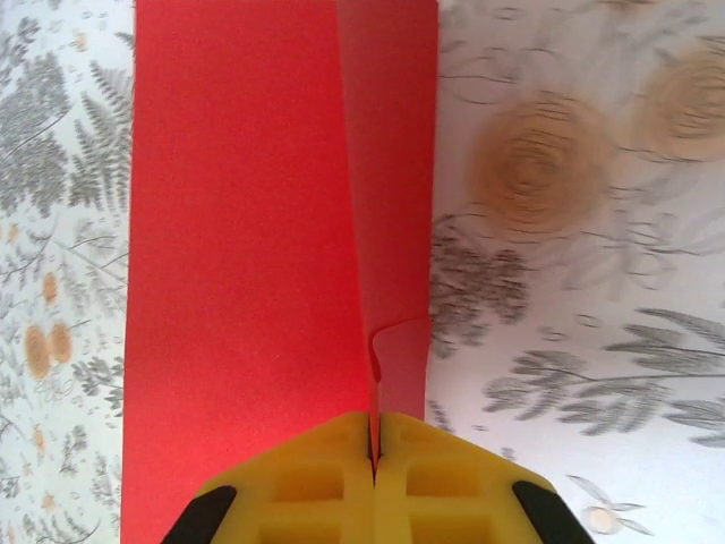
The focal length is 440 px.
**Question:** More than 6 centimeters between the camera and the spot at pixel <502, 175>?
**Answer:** yes

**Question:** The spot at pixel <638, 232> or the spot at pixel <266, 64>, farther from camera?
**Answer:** the spot at pixel <266, 64>

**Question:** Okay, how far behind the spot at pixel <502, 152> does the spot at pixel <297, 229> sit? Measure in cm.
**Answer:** roughly 3.4 centimeters

